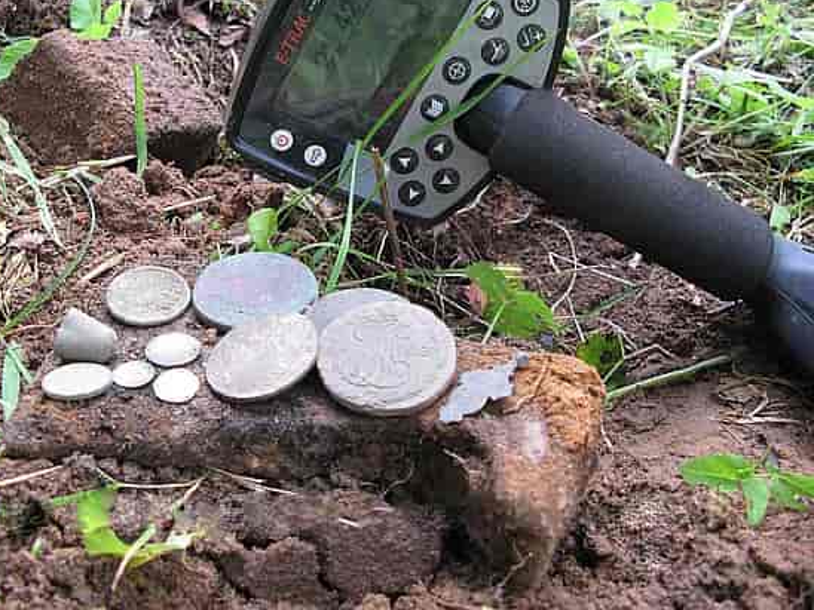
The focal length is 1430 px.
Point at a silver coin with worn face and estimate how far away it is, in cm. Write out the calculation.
Position in the image: (388, 359)
Edges: (318, 361), (456, 356)
Apparent size = √((456 − 318)² + (361 − 356)²) = 138 px
Actual size ≈ 4.1 cm
Distance from the camera = focal length × actual size / apparent size = 1430 × 4.1 / 138 = 42.5 cm
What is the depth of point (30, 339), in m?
0.47
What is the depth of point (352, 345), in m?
0.43
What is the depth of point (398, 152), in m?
0.53
